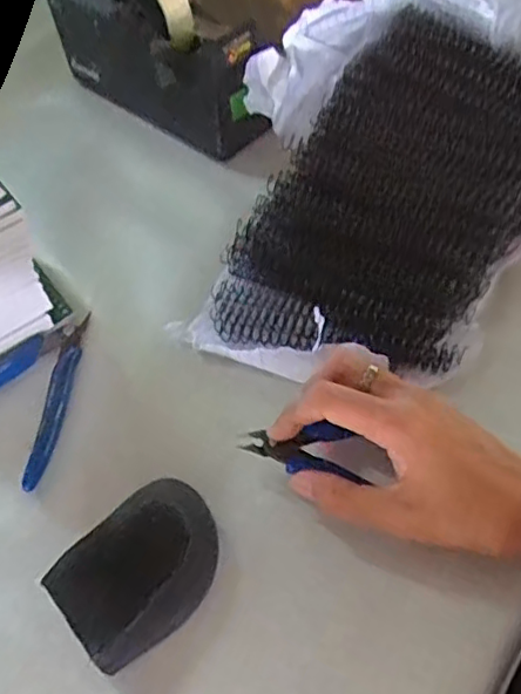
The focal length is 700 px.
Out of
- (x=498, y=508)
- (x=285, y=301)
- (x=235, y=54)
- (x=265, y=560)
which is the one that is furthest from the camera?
(x=235, y=54)

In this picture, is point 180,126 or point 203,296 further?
point 180,126

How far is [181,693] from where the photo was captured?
339 millimetres

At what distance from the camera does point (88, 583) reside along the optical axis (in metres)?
0.349

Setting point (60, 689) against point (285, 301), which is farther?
point (285, 301)

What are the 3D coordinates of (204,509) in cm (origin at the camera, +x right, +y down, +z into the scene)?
(-2.9, 8.5, 37.1)

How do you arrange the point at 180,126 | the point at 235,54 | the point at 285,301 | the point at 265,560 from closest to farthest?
the point at 265,560, the point at 285,301, the point at 235,54, the point at 180,126

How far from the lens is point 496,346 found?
42.0 cm

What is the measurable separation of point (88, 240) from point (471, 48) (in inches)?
12.07

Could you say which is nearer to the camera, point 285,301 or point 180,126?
point 285,301

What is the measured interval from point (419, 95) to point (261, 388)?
0.223 metres

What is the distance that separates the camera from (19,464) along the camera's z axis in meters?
0.411

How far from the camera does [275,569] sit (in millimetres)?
368

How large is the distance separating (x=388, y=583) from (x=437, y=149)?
0.270 metres

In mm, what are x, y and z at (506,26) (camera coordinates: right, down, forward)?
(171, -224, 472)

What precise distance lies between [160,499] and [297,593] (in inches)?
3.35

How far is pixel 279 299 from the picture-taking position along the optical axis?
1.486ft

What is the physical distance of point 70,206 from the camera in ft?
1.756

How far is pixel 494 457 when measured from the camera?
1.116 feet

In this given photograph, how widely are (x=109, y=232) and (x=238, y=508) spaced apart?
0.233 meters

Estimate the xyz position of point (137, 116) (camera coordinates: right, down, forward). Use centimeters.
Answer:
(-10.4, -19.6, 58.4)

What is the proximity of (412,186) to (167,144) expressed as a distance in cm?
21.8

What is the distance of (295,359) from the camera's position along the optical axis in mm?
427
